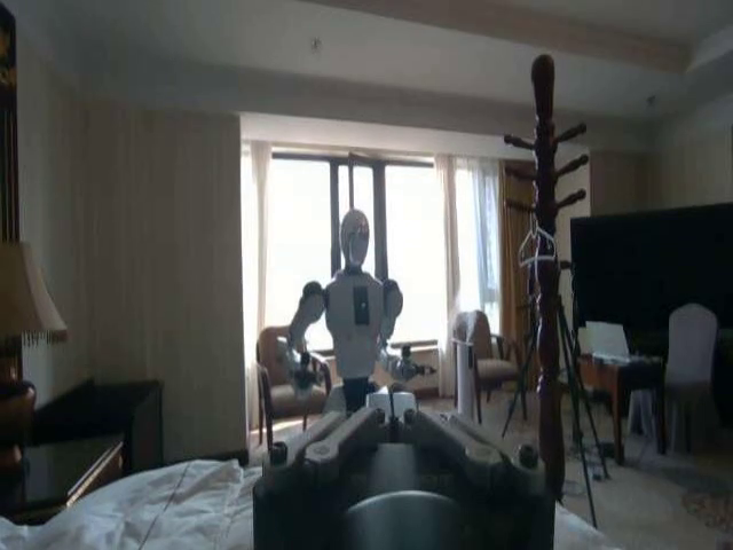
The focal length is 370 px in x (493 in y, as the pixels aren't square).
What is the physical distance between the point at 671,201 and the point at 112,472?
5742 mm

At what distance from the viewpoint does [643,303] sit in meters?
3.895

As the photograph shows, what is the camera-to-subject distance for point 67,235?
2.546 meters

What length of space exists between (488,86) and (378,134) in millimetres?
1100

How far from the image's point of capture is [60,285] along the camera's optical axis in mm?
2440

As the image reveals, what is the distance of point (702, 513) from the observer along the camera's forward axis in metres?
2.306

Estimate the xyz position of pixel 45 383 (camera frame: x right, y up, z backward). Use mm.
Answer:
(-1979, -471, -2237)

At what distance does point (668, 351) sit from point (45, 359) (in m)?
5.232

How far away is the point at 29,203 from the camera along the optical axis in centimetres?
212.5

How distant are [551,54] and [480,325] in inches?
89.68

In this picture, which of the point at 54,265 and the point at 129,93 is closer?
the point at 54,265

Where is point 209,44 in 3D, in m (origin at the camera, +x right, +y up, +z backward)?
(-1.205, 1.307, -2.738)

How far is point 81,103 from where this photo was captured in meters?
2.843

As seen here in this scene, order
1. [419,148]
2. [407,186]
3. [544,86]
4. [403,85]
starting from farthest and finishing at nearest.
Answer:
[407,186]
[419,148]
[403,85]
[544,86]

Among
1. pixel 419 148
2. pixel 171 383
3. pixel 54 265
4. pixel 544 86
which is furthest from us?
pixel 419 148

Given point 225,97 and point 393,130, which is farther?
point 393,130

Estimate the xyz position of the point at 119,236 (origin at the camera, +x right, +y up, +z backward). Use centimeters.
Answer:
(-200.4, 25.6, -293.7)

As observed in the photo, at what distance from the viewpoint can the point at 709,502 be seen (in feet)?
8.033

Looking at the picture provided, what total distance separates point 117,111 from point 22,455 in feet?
7.046

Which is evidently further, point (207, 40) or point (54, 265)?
point (207, 40)

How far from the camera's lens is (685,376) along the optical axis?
3433 mm

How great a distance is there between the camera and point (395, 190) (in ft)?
16.291

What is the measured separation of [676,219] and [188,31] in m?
4.652
